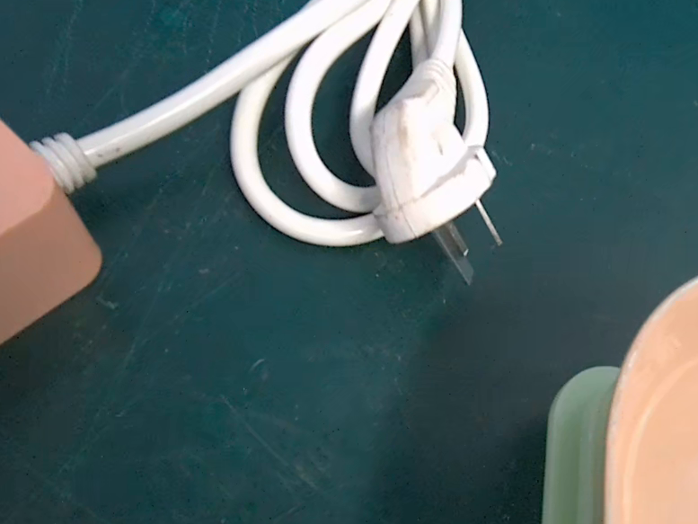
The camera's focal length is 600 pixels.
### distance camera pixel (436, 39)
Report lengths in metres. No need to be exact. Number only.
0.20

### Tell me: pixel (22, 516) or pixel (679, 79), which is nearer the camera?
pixel (22, 516)

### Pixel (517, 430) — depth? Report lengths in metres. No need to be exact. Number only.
0.16

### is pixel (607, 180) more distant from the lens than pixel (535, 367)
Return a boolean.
true

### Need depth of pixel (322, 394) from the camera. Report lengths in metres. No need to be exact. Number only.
0.17

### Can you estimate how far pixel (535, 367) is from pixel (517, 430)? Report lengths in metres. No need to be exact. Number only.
0.02

